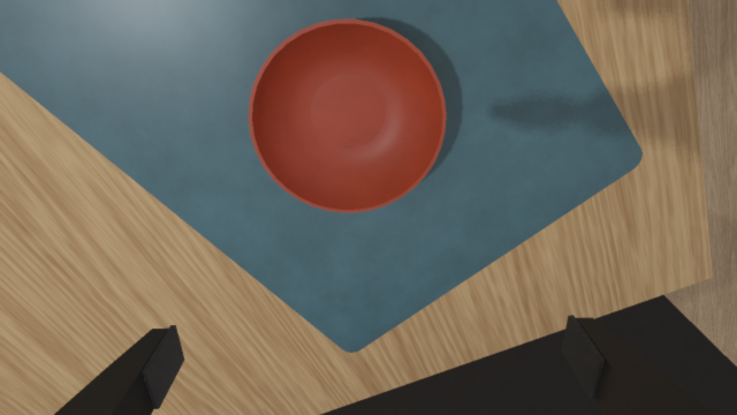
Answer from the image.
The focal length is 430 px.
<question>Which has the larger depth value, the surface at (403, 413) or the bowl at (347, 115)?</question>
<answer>The surface at (403, 413)</answer>
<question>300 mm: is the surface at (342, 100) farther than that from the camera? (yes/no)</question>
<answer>Yes</answer>
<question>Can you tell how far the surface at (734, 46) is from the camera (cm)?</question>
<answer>123.1 cm</answer>
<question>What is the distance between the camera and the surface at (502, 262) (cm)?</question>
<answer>48.2 cm</answer>
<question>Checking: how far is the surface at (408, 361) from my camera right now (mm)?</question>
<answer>546 mm</answer>
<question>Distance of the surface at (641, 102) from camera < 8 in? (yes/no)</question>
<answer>No</answer>
